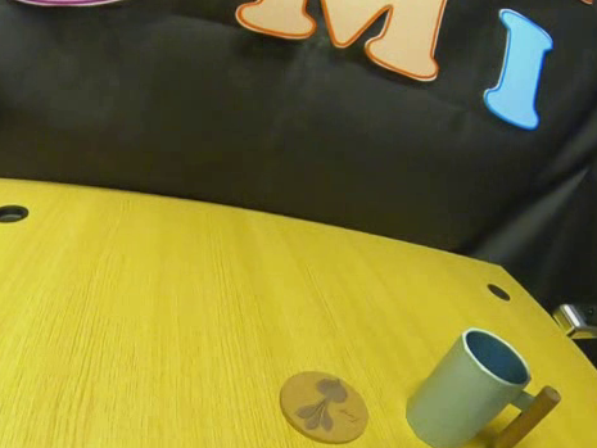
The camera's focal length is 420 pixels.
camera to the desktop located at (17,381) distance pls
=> 22.3 centimetres
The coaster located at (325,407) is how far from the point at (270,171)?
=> 44.7 centimetres
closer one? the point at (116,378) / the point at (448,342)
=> the point at (116,378)
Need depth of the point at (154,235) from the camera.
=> 50.2 centimetres
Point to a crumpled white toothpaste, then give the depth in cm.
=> not in the image
